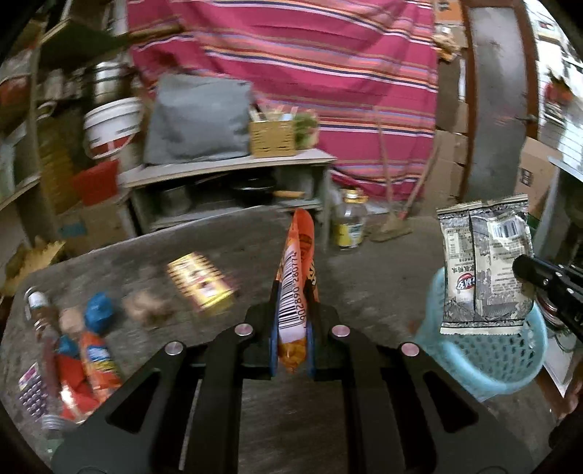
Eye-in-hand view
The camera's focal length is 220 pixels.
[INFO] camera depth of the surface at <413, 176>: 1.397 meters
[INFO] the surface at <371, 99> distance to camera: 1.107 meters
[INFO] farther object (the surface at <337, 399> | the surface at <210, 366>): The surface at <337, 399>
[INFO] the surface at <451, 173> camera distance: 1.322 meters
[INFO] viewer distance to the surface at <463, 232>: 0.164 meters
[INFO] the surface at <249, 410> depth value: 0.154 meters
